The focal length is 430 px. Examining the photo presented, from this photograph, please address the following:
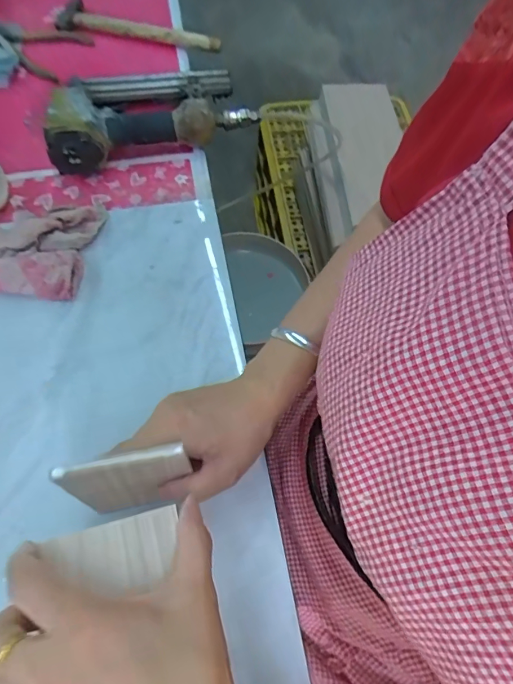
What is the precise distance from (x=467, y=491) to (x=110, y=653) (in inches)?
7.11

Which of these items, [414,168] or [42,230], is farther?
[42,230]

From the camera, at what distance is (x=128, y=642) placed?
0.207 meters

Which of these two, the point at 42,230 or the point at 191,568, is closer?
the point at 191,568

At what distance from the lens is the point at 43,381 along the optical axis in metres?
0.410

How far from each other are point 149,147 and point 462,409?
1.649ft

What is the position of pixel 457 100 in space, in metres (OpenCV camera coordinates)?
(0.118, -0.142, 0.251)

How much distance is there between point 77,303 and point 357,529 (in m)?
0.359

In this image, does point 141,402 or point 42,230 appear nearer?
point 141,402

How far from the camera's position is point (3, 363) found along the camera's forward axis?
417 mm

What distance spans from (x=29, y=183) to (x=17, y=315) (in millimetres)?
197

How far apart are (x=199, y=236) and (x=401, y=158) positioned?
0.804 ft

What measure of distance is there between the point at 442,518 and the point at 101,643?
170mm

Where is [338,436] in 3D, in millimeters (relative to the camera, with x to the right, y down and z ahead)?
(44, 51, 231)

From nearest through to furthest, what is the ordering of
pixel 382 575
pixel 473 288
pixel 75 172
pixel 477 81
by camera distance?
pixel 473 288
pixel 382 575
pixel 477 81
pixel 75 172

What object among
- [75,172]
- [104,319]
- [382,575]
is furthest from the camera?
[75,172]

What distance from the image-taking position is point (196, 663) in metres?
0.208

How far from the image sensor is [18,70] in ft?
2.013

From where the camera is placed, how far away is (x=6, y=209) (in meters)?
0.516

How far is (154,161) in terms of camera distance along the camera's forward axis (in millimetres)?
547

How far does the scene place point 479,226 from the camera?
183 millimetres

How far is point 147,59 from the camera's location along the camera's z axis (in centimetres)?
69.3

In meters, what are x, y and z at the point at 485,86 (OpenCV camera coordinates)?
(0.118, -0.132, 0.221)
